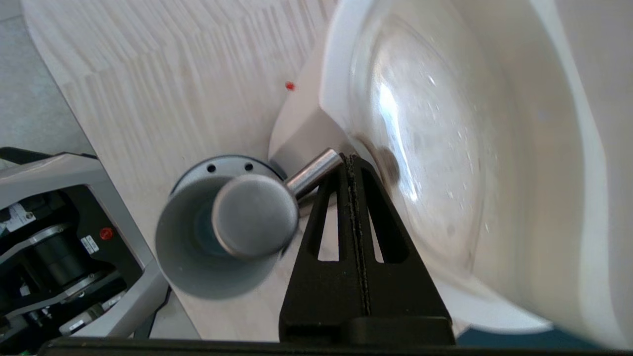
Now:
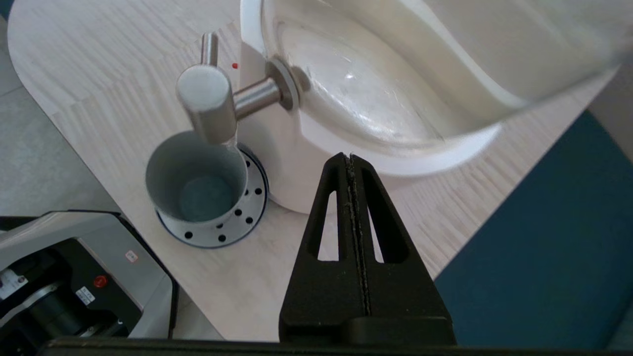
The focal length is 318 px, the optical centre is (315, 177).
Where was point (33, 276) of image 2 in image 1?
[41, 214]
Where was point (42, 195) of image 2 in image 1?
[60, 130]
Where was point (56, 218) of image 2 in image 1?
[70, 160]
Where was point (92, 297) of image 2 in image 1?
[96, 248]
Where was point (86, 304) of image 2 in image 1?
[90, 253]
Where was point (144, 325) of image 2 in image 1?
[142, 283]
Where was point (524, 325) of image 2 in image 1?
out of view
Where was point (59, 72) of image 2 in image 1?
[76, 33]
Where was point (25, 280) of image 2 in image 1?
[33, 217]
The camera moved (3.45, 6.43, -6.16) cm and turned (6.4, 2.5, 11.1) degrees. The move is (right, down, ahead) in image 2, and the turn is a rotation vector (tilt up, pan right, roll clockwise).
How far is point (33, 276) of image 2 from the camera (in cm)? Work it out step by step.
Same point in image 1: (41, 214)
Lens distortion: small
Corrected for the turn = (41, 214) rotated by (-6.4, -2.5, -11.1) degrees = (24, 310)
Parallax in y = 310 - 276 = 34 px
Pixels from centre = 310 - 177 = 133 px
Depth = (focal length * move down - pixels from centre * move ahead) / parallax = (318 * 6.43 - 133 * (-6.16)) / 34 = (2044.74 - (-819.28)) / 34 = 2864.02 / 34 = 84.2 cm
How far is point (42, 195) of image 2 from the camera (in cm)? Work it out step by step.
Same point in image 1: (60, 130)
Lens distortion: small
Corrected for the turn = (60, 130) rotated by (-6.4, -2.5, -11.1) degrees = (36, 217)
Parallax in y = 217 - 195 = 22 px
Pixels from centre = 217 - 177 = 40 px
Depth = (focal length * move down - pixels from centre * move ahead) / parallax = (318 * 6.43 - 40 * (-6.16)) / 22 = (2044.74 - (-246.4)) / 22 = 2291.14 / 22 = 104.1 cm
